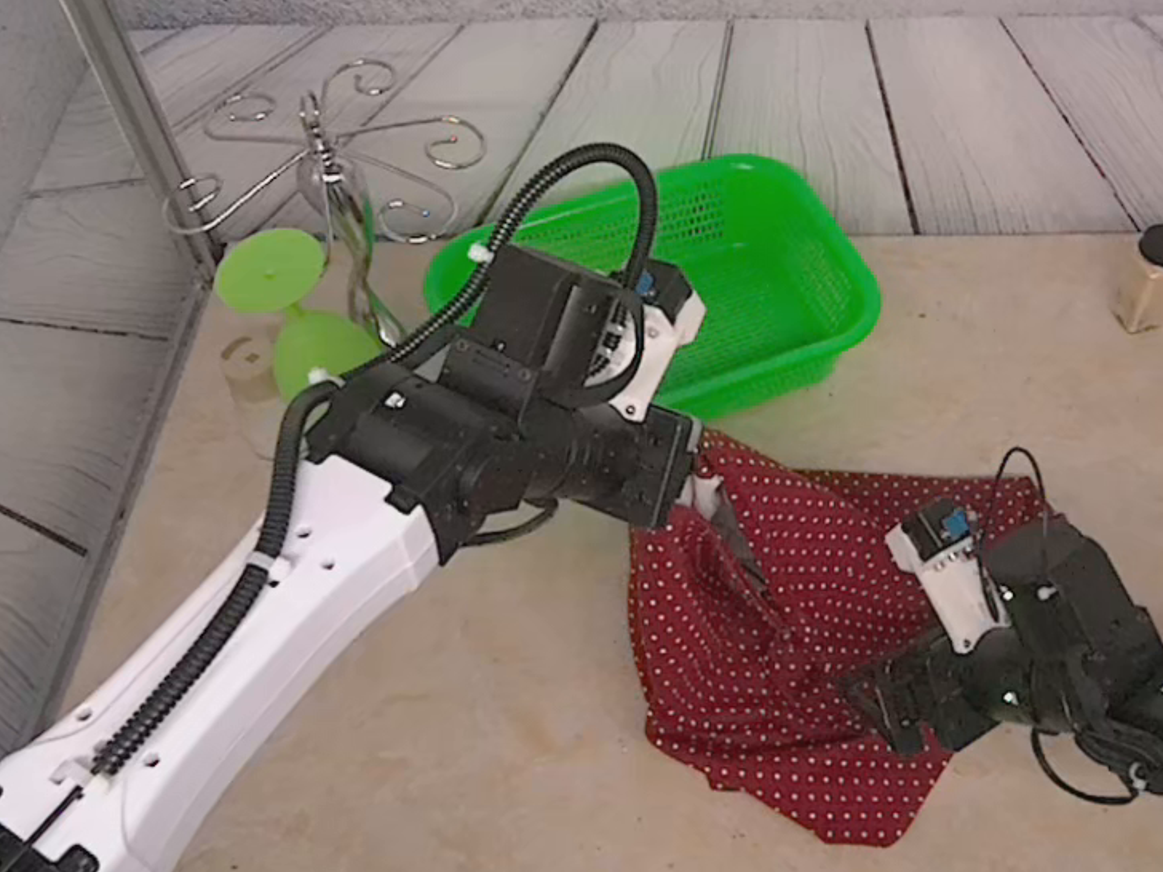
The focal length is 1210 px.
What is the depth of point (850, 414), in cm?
110.5
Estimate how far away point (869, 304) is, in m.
1.068
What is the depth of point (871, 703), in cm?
80.3
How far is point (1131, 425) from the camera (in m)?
1.109
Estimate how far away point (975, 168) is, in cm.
121.1
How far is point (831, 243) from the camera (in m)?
1.100
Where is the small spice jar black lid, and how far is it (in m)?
(1144, 304), 1.124 m
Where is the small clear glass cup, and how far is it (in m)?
(250, 372), 0.999 m
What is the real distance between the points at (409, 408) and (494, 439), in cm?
4.1
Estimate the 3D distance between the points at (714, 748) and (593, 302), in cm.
41.8
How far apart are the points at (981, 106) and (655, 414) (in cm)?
61.6
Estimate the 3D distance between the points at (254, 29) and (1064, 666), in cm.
86.7
